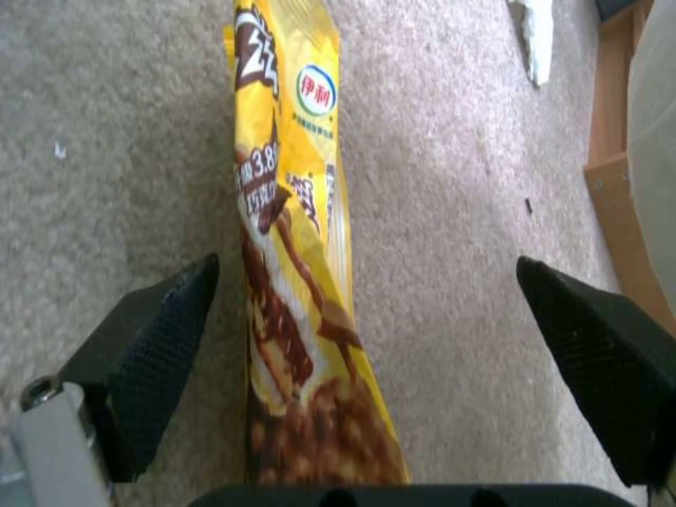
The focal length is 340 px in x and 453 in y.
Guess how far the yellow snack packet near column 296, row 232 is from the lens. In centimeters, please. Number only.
10.7
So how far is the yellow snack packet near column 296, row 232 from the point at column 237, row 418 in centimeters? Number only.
6.1
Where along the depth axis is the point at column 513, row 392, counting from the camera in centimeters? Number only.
27.1
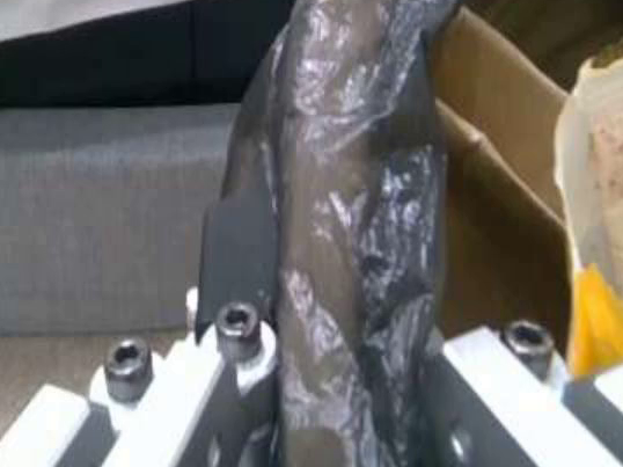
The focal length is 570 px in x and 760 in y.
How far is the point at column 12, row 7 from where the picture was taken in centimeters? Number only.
30.6
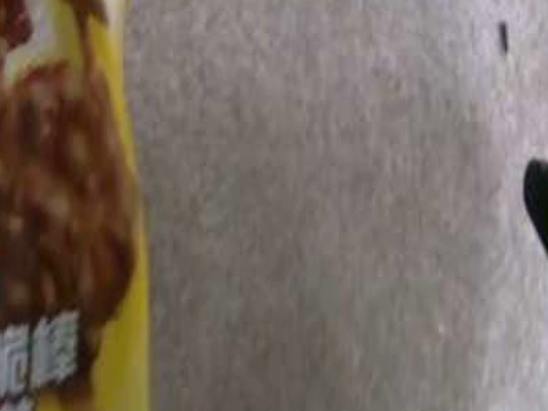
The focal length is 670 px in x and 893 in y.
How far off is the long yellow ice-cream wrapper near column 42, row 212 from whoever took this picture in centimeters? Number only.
14.7
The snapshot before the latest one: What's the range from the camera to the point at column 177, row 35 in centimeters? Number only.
40.8
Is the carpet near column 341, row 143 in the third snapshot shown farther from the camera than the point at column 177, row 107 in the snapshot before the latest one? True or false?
False
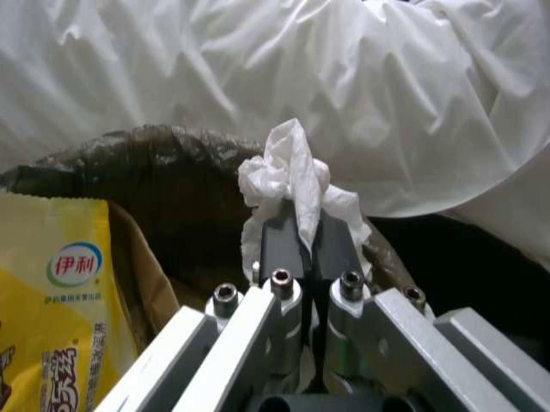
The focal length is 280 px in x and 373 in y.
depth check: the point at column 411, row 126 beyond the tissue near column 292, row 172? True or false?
True
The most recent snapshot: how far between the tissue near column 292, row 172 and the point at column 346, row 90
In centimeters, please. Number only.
22.1
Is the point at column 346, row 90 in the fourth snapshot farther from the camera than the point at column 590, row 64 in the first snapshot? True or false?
False
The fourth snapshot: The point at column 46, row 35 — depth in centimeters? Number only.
27.6
